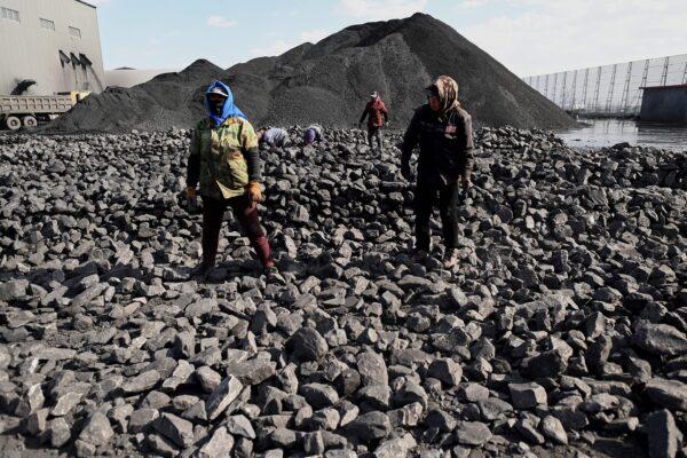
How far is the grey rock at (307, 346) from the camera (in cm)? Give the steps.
Endpoints: (286, 346), (328, 346)
True size ≈ 28.5 cm
Size in the image = 328 - 286 = 42 px
Focal length ≈ 450 px
Distance from the camera = focal length × true size / size in the image = 450 × 28.5 / 42 = 305.4 cm
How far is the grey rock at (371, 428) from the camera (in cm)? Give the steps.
Endpoints: (344, 428), (391, 428)
True size ≈ 24.8 cm
Size in the image = 391 - 344 = 47 px
Distance from the camera = focal length × true size / size in the image = 450 × 24.8 / 47 = 237.4 cm
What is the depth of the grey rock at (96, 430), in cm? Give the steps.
Endpoints: (105, 414), (90, 444)
True size ≈ 17.9 cm
Size in the image = √((105 - 90)² + (444 - 414)²) = 34 px
Distance from the camera = focal length × true size / size in the image = 450 × 17.9 / 34 = 236.9 cm
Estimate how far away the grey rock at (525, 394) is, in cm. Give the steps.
Endpoints: (509, 395), (547, 395)
True size ≈ 21.6 cm
Size in the image = 547 - 509 = 38 px
Distance from the camera = focal length × true size / size in the image = 450 × 21.6 / 38 = 255.8 cm
